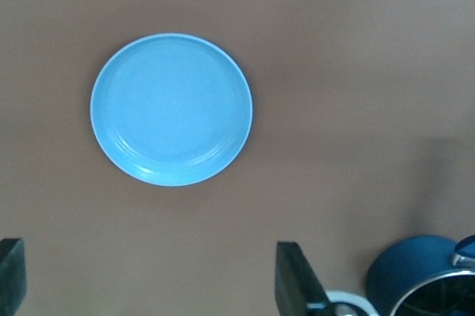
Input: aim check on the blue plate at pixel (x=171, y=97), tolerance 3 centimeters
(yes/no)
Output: Yes
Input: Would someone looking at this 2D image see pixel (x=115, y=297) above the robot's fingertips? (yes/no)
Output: No
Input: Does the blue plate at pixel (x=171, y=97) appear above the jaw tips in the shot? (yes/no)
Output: Yes
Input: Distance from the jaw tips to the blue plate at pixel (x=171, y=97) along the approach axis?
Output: Approximately 377 millimeters
